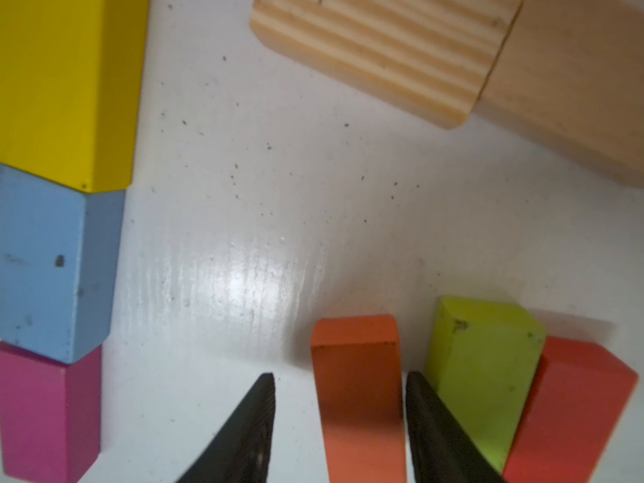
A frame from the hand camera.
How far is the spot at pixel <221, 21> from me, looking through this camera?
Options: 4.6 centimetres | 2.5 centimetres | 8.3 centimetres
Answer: 8.3 centimetres
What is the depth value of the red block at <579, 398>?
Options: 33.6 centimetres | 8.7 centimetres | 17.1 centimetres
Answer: 8.7 centimetres
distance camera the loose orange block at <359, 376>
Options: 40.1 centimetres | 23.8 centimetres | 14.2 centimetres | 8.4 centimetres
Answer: 8.4 centimetres
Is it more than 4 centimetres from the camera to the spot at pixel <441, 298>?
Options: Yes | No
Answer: Yes
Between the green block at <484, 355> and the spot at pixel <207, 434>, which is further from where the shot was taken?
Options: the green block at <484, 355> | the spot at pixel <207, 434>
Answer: the spot at pixel <207, 434>
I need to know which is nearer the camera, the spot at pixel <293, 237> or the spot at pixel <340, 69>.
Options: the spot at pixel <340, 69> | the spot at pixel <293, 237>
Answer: the spot at pixel <340, 69>
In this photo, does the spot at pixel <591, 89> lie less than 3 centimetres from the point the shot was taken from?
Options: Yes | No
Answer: No
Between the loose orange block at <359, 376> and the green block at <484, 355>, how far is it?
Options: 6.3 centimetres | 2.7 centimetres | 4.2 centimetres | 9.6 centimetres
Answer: 4.2 centimetres
